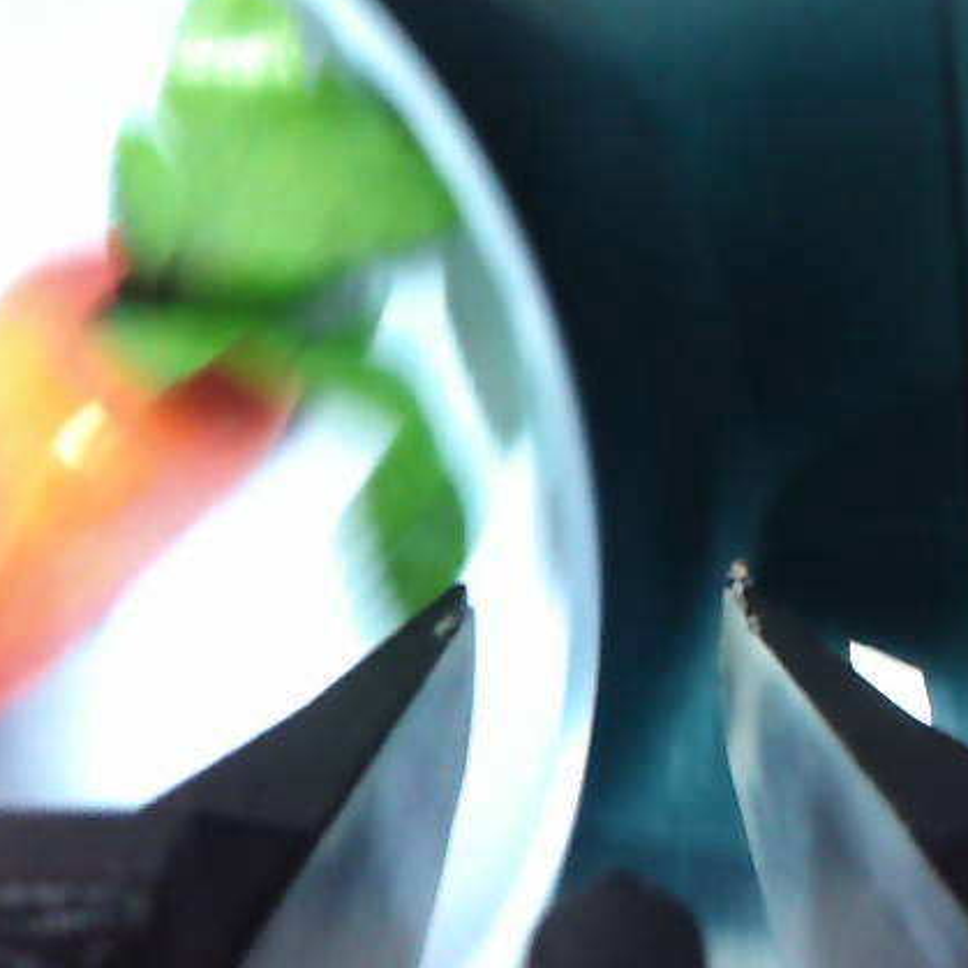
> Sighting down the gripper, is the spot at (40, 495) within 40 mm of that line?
no
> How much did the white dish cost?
Can't tell from the photo.
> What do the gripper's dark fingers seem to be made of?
They look like black plastic, with paler grey inner surfaces.
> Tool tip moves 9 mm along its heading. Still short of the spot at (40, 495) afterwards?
yes
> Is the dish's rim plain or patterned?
The visible part of the rim looks plain, with no pattern.
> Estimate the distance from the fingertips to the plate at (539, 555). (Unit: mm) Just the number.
27
